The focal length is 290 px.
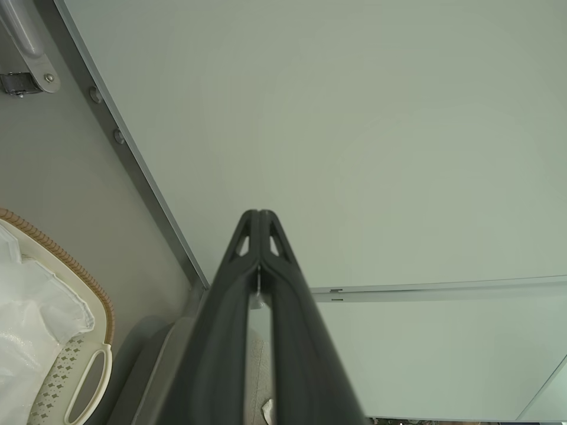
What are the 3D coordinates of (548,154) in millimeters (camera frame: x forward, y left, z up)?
(562, -490, 108)

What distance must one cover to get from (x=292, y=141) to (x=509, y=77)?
0.372 metres

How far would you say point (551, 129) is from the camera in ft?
1.751

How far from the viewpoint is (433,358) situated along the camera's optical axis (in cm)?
102.2

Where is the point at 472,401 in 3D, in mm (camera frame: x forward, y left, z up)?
(1206, -747, -749)

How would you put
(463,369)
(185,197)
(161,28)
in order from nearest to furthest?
1. (161,28)
2. (185,197)
3. (463,369)

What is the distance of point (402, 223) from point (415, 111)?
26.6 centimetres

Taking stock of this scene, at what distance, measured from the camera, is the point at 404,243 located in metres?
0.739

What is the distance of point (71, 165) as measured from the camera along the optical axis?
533 mm

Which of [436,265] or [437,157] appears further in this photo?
[436,265]

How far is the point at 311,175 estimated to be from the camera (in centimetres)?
64.0

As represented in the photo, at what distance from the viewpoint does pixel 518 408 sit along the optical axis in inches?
47.36

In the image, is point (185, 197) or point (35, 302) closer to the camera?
point (35, 302)

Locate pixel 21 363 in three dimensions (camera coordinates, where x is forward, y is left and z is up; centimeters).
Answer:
(35.3, 36.1, -21.2)

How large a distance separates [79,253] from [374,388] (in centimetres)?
118.8

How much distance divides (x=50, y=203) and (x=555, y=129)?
0.919 m

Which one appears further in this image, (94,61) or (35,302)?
(94,61)

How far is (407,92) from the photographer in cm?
51.8

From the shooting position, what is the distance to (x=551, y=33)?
0.445 m

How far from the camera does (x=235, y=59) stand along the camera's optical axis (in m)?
0.501

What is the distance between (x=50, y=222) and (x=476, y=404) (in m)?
1.599

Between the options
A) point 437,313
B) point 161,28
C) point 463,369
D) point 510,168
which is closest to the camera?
point 161,28

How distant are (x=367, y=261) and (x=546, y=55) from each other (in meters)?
0.531
